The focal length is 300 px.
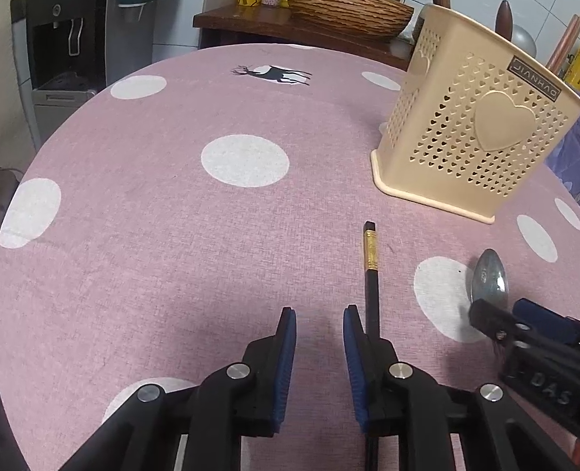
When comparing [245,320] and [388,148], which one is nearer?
[245,320]

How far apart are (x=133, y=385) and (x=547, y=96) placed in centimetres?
30.9

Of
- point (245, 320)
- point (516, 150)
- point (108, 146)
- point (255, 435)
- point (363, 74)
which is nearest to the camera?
point (255, 435)

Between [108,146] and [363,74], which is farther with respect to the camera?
[363,74]

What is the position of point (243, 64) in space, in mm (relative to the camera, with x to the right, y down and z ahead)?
(-71, -241, 370)

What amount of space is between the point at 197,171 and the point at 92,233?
89mm

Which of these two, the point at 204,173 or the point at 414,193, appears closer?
the point at 204,173

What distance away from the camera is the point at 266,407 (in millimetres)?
69

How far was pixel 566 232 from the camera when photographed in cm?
28.2

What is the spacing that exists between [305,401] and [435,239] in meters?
0.158

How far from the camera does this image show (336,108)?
1.061 ft

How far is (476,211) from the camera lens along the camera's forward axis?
23.7cm

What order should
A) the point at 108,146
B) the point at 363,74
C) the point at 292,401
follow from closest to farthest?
the point at 292,401
the point at 108,146
the point at 363,74

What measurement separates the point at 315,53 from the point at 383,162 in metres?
0.353

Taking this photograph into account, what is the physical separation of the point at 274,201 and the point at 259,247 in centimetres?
4.2

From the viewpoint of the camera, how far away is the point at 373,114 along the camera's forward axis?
336mm

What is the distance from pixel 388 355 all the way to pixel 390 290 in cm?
9.4

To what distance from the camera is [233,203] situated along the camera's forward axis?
0.197 m

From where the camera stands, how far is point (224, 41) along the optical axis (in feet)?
2.241

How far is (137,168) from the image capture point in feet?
0.667

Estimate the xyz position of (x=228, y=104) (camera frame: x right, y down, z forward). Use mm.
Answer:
(-66, -137, 286)

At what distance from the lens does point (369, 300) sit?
16.8 cm

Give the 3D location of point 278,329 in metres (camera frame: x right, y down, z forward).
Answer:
(-0.004, 0.034, 0.104)
